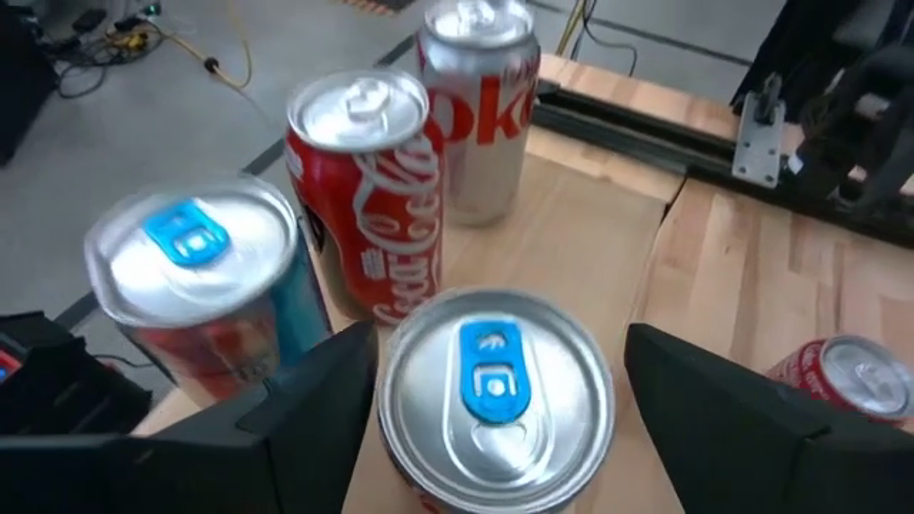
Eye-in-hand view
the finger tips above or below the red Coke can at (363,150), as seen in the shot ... below
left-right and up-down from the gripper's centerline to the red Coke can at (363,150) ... left 45 millimetres, up 36 millimetres
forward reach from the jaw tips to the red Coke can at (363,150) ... 72 millimetres
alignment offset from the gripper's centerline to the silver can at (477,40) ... left 3 millimetres, up 79 millimetres
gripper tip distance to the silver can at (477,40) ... 163 millimetres
